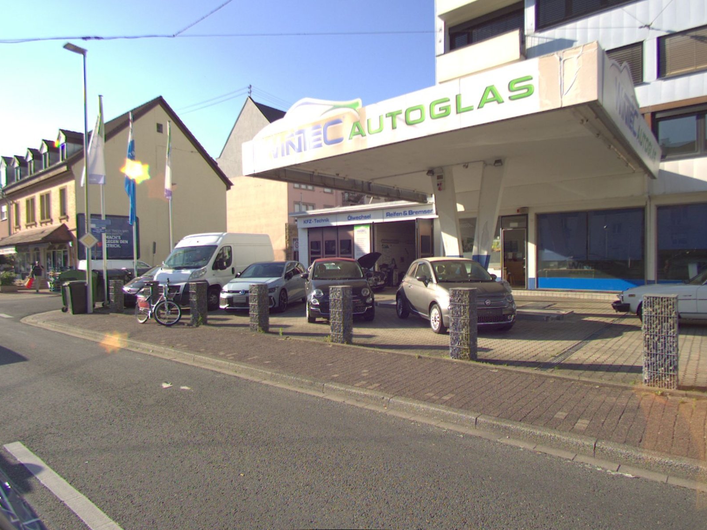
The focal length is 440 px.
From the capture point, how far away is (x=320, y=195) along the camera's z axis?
4440 centimetres

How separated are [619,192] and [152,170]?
2857 centimetres

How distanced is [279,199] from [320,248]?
18.7 meters

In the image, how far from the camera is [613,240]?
1504cm

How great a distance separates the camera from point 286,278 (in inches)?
515

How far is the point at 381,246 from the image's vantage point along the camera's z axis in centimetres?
2341

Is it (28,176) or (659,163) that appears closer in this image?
(659,163)

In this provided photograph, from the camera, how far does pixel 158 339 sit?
29.2 ft

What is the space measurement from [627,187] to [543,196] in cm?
253

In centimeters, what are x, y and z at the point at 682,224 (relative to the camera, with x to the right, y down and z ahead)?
(1019, -123, 1389)

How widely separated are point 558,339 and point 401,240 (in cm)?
1719

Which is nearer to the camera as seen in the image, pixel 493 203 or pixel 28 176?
pixel 493 203

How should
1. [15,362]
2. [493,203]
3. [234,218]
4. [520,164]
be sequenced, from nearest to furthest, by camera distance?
1. [15,362]
2. [493,203]
3. [520,164]
4. [234,218]

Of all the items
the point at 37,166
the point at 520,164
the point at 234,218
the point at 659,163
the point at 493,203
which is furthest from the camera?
the point at 234,218

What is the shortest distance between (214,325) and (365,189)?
7023 mm

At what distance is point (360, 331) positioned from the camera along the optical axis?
9.13 meters

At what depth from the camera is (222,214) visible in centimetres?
3552

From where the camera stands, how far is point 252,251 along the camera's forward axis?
15753 mm

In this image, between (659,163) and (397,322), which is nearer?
(397,322)

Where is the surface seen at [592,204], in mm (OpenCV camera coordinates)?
(8222, -2031, 15349)

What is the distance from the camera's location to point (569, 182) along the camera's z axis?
15.1 m

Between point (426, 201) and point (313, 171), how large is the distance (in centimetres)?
693

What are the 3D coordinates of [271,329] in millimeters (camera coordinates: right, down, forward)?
(-1841, 1393, 9786)
